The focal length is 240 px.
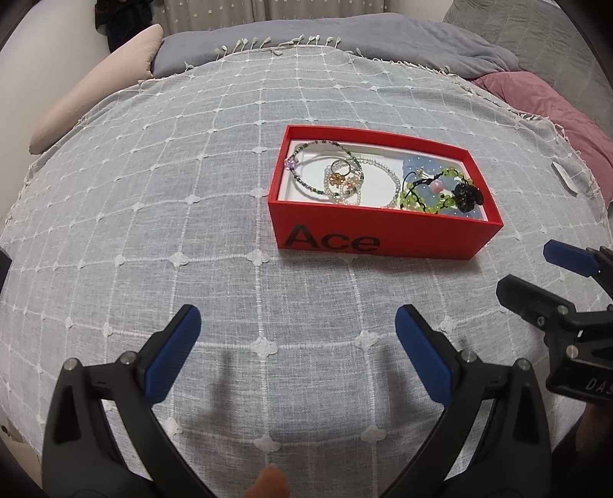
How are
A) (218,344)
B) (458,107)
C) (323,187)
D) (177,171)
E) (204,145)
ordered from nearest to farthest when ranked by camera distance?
1. (218,344)
2. (323,187)
3. (177,171)
4. (204,145)
5. (458,107)

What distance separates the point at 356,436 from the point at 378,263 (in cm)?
13.2

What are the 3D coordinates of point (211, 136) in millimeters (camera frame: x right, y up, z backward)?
(-116, 143, -285)

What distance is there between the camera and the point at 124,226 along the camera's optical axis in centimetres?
20.9

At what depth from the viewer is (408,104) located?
1.101ft

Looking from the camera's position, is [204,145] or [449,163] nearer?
[449,163]

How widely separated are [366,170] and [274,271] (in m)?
0.112

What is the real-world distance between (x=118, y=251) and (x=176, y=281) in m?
0.088

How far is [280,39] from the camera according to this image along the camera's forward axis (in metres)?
0.496

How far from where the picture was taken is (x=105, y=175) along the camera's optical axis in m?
0.269

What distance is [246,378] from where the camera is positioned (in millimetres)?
136

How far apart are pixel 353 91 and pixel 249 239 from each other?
0.350 meters

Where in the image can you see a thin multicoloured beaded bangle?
(307,165)

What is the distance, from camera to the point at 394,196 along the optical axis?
17.0 centimetres

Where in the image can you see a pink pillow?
(544,99)

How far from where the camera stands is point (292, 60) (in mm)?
489

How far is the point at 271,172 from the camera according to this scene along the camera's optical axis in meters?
0.237

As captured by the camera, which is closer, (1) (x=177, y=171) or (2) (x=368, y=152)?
(2) (x=368, y=152)

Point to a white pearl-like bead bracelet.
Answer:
(386, 174)

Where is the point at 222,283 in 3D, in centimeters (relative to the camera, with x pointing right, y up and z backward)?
(-5.7, -3.2, -17.3)
